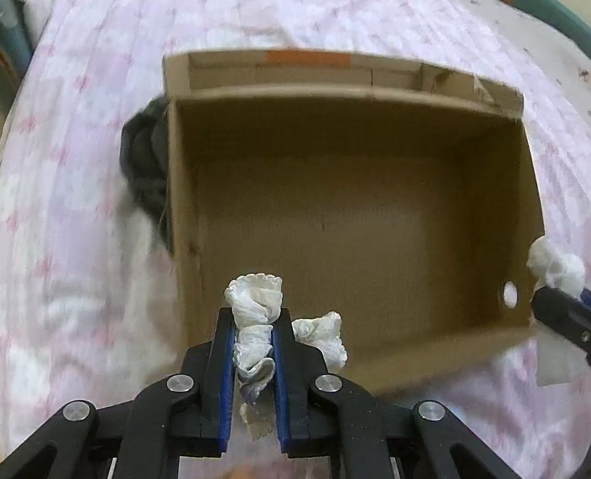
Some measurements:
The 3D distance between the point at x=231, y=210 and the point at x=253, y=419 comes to 20 cm.
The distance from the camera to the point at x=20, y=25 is 27 cm.
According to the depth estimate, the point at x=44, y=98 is 31 cm from the camera.
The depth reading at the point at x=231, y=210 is 27 cm.
